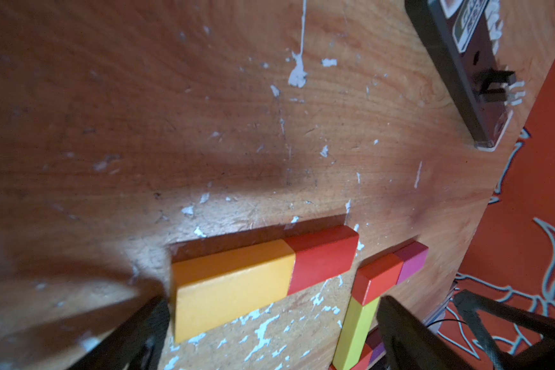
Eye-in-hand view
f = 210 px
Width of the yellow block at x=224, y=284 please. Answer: approx. 1.2in
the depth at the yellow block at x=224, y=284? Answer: approx. 3.7in
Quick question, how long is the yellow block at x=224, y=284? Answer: approx. 2.4in
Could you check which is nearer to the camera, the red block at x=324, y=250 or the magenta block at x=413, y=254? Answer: the red block
